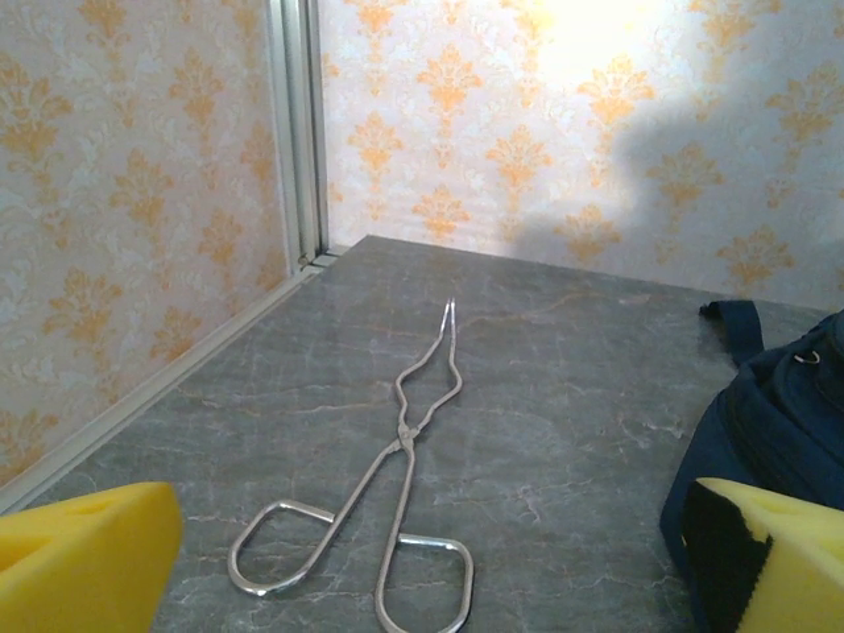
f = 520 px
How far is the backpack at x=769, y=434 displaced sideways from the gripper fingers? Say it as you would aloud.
Fourteen centimetres right
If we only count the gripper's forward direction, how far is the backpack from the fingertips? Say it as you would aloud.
Ten centimetres
